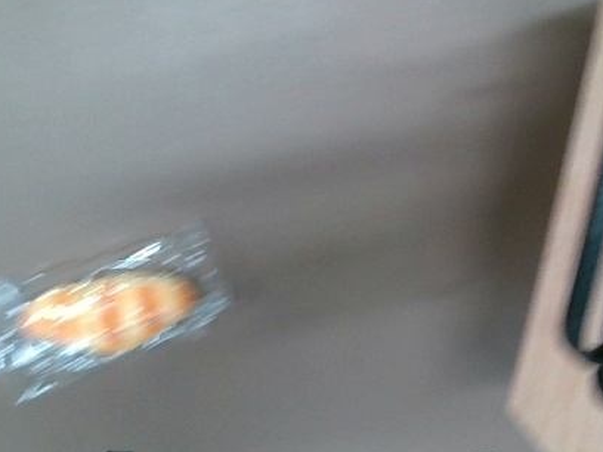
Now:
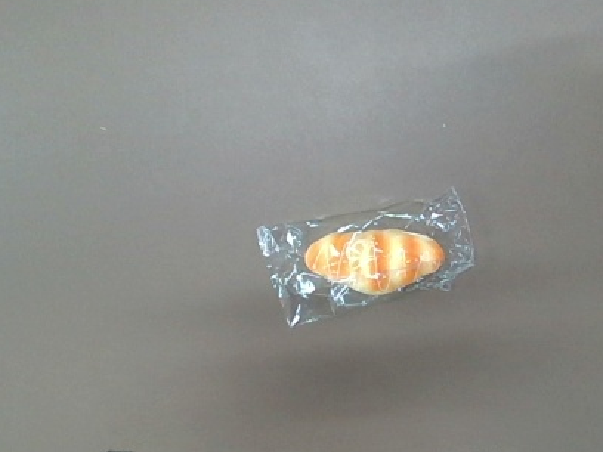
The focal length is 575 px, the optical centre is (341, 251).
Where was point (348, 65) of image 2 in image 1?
[38, 81]
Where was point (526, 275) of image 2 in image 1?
[297, 304]
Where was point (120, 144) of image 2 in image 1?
out of view
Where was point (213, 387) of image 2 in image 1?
out of view
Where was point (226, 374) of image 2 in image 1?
out of view
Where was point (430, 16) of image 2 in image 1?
[136, 13]
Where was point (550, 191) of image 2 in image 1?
[311, 211]
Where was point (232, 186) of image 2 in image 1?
out of view
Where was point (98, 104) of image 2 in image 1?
out of view
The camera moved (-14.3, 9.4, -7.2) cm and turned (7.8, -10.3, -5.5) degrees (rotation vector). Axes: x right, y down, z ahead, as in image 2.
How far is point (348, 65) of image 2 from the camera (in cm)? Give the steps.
Same point in image 1: (38, 81)
Lens distortion: small
With the camera's turn undone = (38, 81) rotated by (-7.8, 10.3, 5.5) degrees = (179, 152)
Shift in x = 179 - 348 = -169 px
Pixels from centre = 179 - 341 = -162 px
Depth = (focal length × move right - pixels from centre × move ahead) / shift = (575 × (-14.3) - (-162) × (-7.2)) / (-169) = (-8222.5 - 1166.4) / (-169) = -9388.9 / (-169) = 55.6 cm
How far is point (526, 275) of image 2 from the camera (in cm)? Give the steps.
Same point in image 1: (297, 304)
Lens distortion: small
With the camera's turn undone = (297, 304) rotated by (-7.8, 10.3, 5.5) degrees = (392, 385)
Shift in x = 392 - 526 = -134 px
Pixels from centre = 392 - 341 = 51 px
Depth = (focal length × move right - pixels from centre × move ahead) / shift = (575 × (-14.3) - 51 × (-7.2)) / (-134) = (-8222.5 - (-367.2)) / (-134) = -7855.3 / (-134) = 58.6 cm
